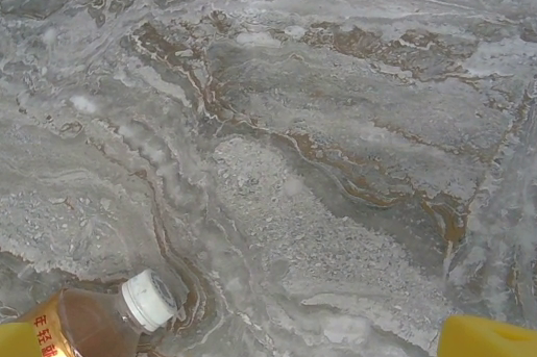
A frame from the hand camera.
Please indicate whether the robot's gripper is to the left or right of the bottle in the image.
1: right
2: left
1
Would the gripper's fingertips need to travel 5 cm or less in a straight line to reach the white cap at pixel 146,295?
1: No
2: Yes
1
